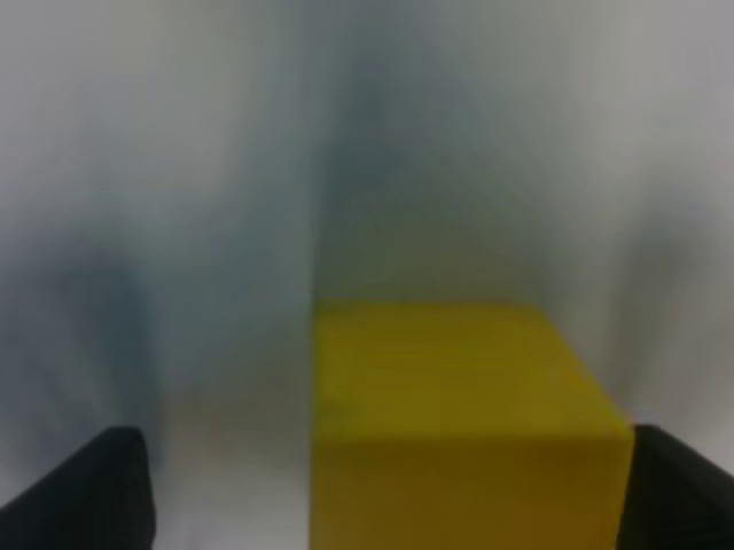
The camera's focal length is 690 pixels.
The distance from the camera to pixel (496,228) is 136 millimeters.
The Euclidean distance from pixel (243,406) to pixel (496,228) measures 62 millimeters.
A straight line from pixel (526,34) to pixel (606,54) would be 15 millimeters long.
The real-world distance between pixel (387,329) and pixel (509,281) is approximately 29 millimeters.
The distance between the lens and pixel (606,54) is 127 millimeters.
